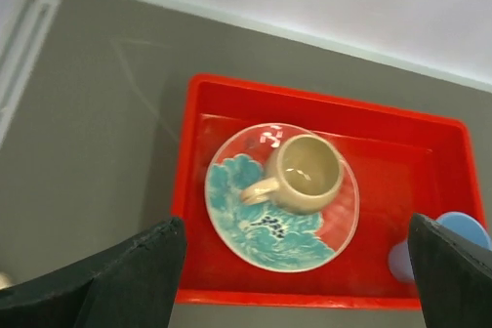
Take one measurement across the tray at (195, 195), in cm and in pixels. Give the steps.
Physical size ≈ 28.8 cm
Edges: (326, 307), (333, 97)
Size in pixels = √((333 − 326)² + (307 − 97)²) = 210 px
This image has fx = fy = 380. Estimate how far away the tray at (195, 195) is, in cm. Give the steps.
Distance from the camera = focal length × physical size ÷ size in pixels = 380 × 28.8 ÷ 210 = 52.1 cm
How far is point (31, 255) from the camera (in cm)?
44.1
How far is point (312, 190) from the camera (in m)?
0.503
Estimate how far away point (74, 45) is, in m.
0.558
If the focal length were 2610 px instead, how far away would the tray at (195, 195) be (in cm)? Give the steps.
Distance from the camera = focal length × physical size ÷ size in pixels = 2610 × 28.8 ÷ 210 = 357.9 cm
